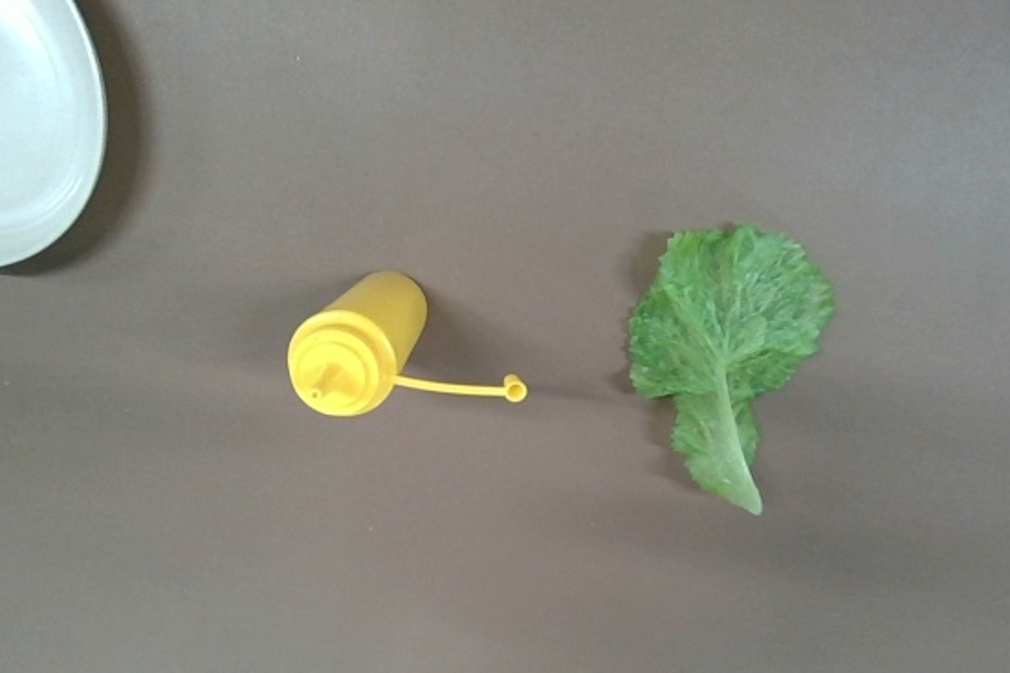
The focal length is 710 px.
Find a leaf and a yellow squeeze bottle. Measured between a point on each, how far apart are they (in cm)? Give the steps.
Leaf: pixel (735, 308), depth ~ 41.6 cm
Yellow squeeze bottle: pixel (349, 353), depth ~ 29.6 cm
Offset in the image plane ~ 20.4 cm
Depth offset = 41.6 - 29.6 = 12.0 cm
Total distance = sqrt(offset in the image plane**2 + depth offset**2) = sqrt(20.4**2 + 12.0**2) = 23.7 cm
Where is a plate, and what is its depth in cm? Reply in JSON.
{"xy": [11, 105], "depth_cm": 40.1}
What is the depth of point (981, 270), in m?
0.42
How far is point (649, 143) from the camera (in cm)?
40.1
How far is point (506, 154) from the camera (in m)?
0.41
